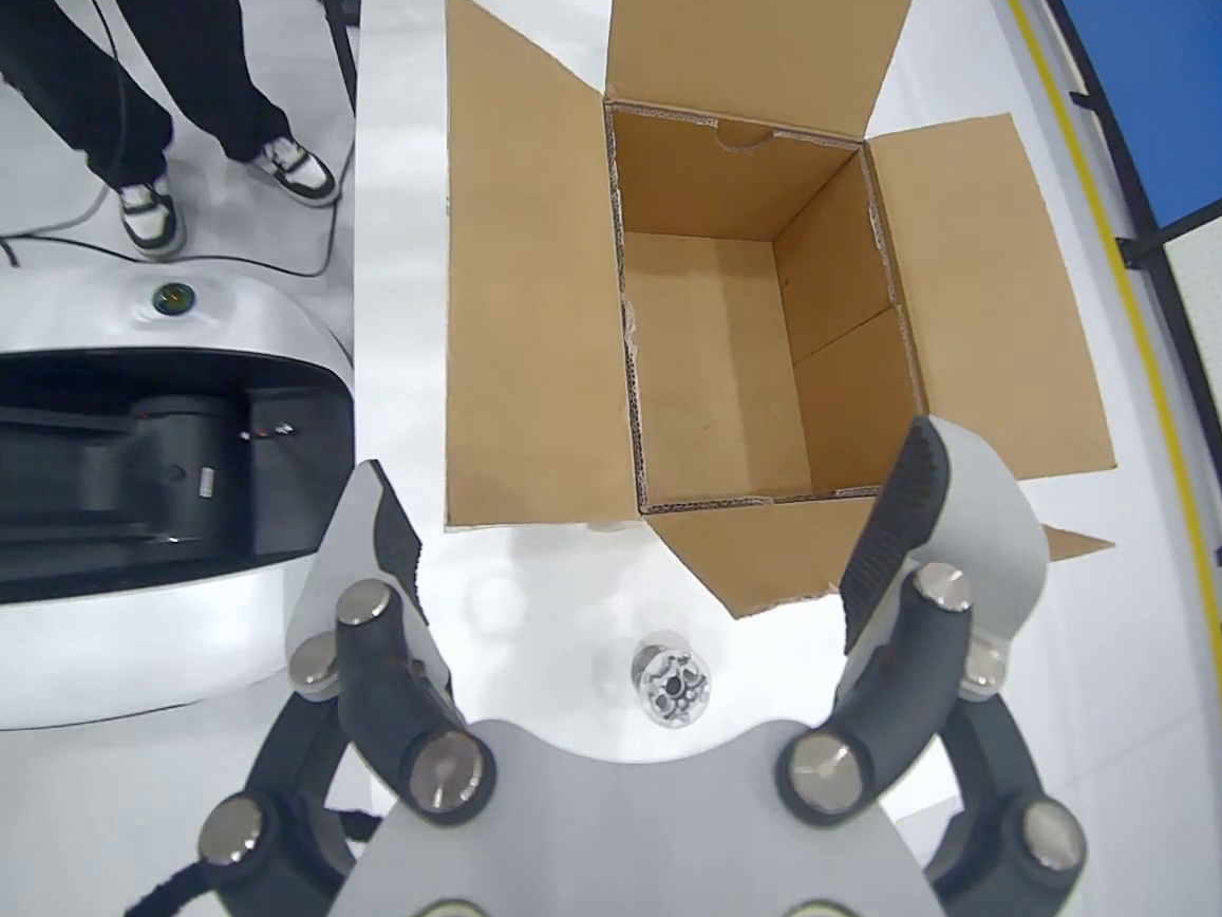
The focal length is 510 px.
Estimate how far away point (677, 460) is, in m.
0.484
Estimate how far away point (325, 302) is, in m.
1.010
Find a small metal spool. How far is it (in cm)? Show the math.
Pixel: (671, 682)
Edge pixels: (634, 685), (710, 685)
Span in pixels = 710 - 634 = 76 px
True span ≈ 6.0 cm
Distance = focal length · true span / span in pixels = 510 · 6.0 / 76 = 40.3 cm
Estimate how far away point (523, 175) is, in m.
0.291
